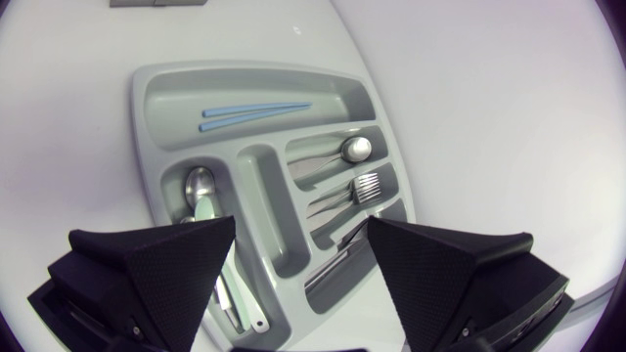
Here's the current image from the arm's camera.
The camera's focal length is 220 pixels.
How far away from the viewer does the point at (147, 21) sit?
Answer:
7 in
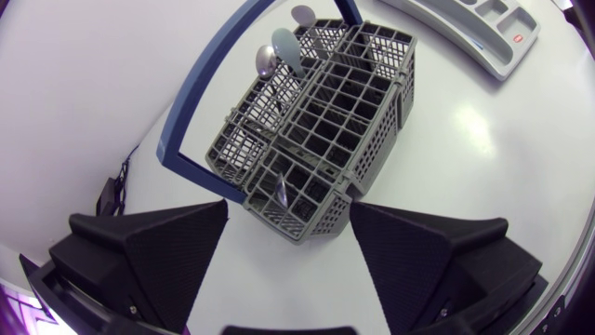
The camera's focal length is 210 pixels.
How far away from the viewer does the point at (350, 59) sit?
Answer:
7 in
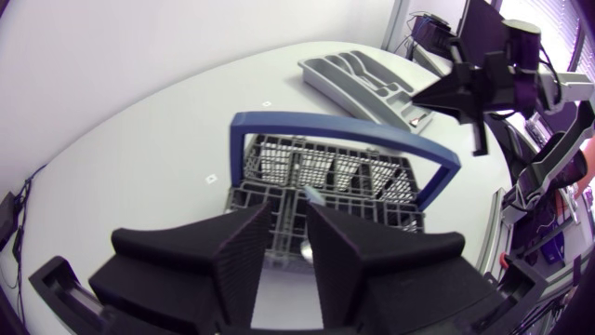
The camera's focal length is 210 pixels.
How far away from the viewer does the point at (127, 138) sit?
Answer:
16 in
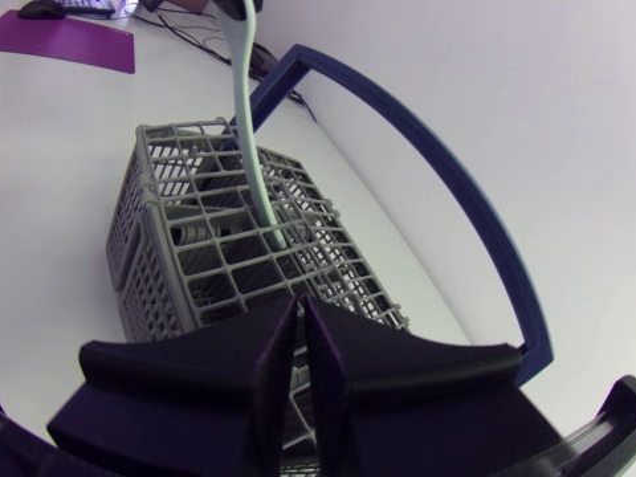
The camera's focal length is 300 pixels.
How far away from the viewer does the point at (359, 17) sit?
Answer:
29 in
